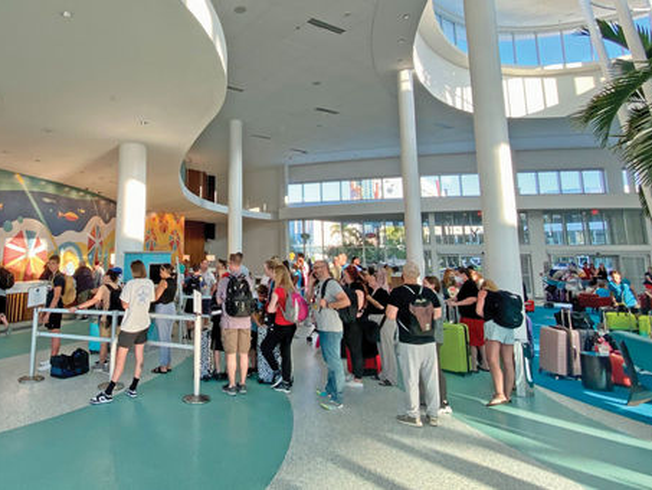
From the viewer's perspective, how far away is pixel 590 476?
2.70m

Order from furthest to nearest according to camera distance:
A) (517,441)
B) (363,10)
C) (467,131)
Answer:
(467,131) > (363,10) > (517,441)

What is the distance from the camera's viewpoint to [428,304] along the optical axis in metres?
3.44

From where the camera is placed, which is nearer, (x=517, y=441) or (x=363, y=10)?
(x=517, y=441)

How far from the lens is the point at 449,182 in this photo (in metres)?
19.7

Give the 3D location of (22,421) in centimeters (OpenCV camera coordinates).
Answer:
(-307, 177, 348)

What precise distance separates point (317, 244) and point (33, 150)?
577 inches

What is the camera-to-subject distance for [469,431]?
3.42 m

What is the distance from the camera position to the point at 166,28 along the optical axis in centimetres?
439

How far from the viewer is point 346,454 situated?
9.63 ft

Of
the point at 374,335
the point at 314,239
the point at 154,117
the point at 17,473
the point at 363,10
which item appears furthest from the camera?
the point at 314,239

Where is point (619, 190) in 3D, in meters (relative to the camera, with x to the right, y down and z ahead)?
(14.47, -2.67, 18.42)

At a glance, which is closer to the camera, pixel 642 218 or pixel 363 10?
pixel 363 10

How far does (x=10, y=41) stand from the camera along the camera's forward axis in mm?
4453

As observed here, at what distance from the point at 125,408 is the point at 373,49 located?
10.1 metres

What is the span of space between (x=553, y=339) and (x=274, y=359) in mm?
4008

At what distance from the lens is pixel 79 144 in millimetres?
8313

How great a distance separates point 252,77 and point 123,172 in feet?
16.9

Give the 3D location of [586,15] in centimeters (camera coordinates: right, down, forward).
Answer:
(543, -481, 777)

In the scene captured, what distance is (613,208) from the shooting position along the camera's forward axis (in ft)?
57.8

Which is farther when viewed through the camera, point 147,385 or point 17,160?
point 17,160

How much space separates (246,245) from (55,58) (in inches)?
683

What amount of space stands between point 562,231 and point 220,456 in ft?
66.7
